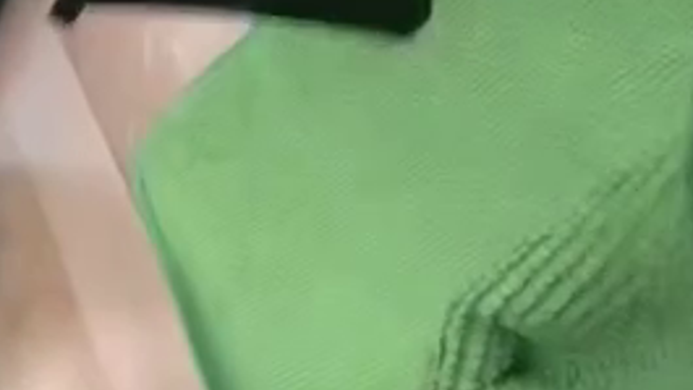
> Estimate how far the point at (464, 137) lies from the point at (137, 205) in the physical scene. Roughly is fine.
134 mm
> Is the point at (220, 304) less than 500 mm from the camera? (yes/no)
yes
> Which one's nearer, the point at (534, 92) or the point at (152, 132)?
the point at (534, 92)
> From where this photo was taken, how far away is the point at (406, 213)? Roughly is fine.
217 mm
> What's the as-the-crow-flies distance from the point at (152, 132) to the point at (220, 304)? Roughly is fine.
72 mm
